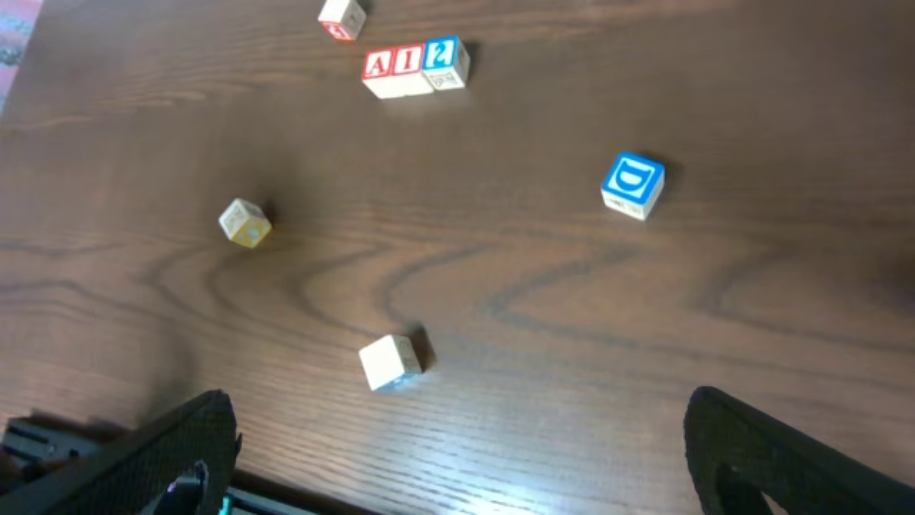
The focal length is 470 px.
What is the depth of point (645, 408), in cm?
28.3
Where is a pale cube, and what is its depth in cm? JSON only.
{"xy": [345, 22], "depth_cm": 44.6}
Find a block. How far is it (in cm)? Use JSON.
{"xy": [392, 366], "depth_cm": 32.4}
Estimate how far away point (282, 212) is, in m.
0.450
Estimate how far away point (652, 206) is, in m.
0.310
